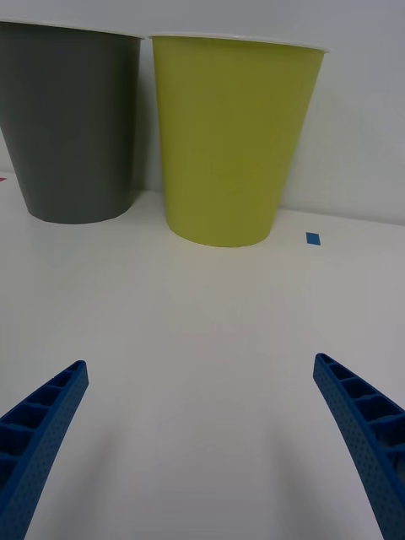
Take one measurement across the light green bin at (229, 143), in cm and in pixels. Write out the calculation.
True size ≈ 22.6 cm
Opposite edges: (226, 246), (238, 40)
Size in the image = √((238 - 226)² + (246 - 40)²) = 206 px
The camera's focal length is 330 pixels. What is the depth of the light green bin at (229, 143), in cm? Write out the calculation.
Depth = focal length · true size / size in the image = 330 · 22.6 / 206 = 36.2 cm
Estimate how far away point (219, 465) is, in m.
0.20
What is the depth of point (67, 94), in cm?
36.6
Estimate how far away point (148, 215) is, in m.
0.51
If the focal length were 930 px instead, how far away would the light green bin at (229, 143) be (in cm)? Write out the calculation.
Depth = focal length · true size / size in the image = 930 · 22.6 / 206 = 102.0 cm
